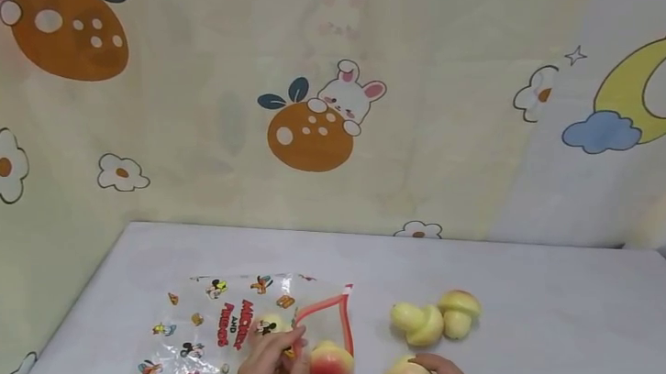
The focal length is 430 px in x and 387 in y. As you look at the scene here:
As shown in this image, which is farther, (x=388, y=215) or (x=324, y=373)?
(x=388, y=215)

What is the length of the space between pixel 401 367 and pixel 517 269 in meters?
0.33

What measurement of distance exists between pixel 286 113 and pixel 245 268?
0.958ft

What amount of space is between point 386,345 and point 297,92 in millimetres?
419

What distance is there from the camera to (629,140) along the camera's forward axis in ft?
2.12

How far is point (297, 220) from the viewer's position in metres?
0.80

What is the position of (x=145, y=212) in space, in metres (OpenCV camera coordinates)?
(-0.350, 0.054, 0.801)

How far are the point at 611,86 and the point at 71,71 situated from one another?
0.72 meters

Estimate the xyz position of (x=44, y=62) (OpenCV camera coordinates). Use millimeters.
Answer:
(-369, -176, 573)

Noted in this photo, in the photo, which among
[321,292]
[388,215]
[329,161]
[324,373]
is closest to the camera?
[324,373]

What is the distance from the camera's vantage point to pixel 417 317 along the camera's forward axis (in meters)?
0.58

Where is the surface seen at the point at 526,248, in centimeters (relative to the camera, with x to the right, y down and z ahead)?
(36.8, 12.9, 80.5)

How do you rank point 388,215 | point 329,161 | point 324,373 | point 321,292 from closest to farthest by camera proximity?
point 324,373 → point 321,292 → point 329,161 → point 388,215

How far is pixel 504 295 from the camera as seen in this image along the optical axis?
0.66 metres

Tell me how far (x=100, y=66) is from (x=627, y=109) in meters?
0.72

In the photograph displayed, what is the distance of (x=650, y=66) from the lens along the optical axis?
1.900 feet

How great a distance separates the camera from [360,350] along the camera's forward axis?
0.58 m

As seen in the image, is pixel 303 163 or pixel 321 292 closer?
pixel 321 292

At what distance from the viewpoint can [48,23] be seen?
54.4cm

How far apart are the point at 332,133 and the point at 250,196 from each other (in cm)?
21.1

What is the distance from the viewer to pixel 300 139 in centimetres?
67.4

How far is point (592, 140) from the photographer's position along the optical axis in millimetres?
652
